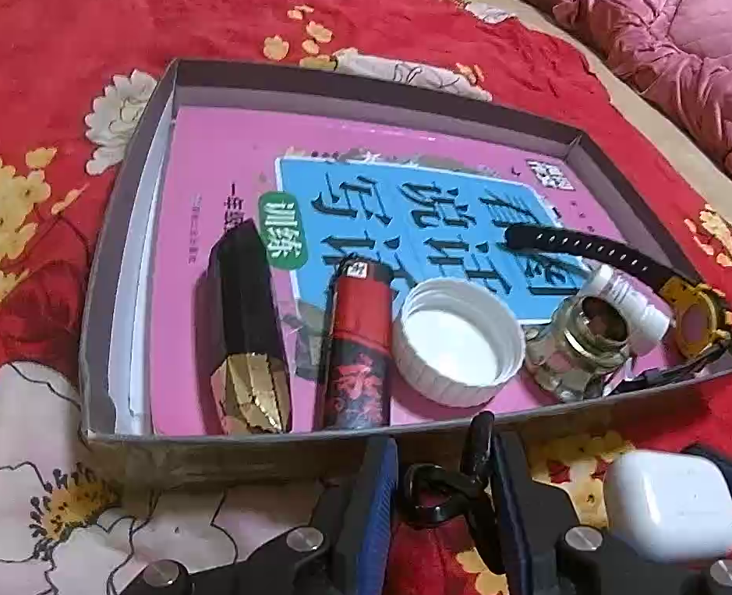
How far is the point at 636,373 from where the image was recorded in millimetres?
206

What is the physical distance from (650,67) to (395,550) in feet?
2.850

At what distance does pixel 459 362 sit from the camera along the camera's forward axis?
0.180 meters

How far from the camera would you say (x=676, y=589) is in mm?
55

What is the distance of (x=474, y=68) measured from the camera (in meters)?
0.415

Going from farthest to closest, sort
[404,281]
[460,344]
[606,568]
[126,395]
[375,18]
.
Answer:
[375,18]
[404,281]
[460,344]
[126,395]
[606,568]

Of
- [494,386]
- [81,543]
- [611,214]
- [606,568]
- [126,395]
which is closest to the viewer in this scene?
[606,568]

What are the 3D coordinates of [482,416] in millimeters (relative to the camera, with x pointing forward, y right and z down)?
(123, 31, 32)

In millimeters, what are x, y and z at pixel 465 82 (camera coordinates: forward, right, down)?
(363, 76, -180)

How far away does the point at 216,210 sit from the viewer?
0.207m

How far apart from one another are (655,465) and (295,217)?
0.180 meters

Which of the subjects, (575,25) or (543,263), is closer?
(543,263)

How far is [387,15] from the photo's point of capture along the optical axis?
458mm

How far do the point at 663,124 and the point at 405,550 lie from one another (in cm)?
76.3

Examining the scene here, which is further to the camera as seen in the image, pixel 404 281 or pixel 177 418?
pixel 404 281

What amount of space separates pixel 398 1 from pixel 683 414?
532 mm

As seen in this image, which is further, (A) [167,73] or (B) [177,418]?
(A) [167,73]

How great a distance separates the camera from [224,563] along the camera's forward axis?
121 mm

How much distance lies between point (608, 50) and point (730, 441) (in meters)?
0.817

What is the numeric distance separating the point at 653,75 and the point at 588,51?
14.8cm

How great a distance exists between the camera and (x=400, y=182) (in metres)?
0.257

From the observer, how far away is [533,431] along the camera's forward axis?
158 mm

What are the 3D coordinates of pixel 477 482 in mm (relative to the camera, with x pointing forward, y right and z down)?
(103, 25, 43)
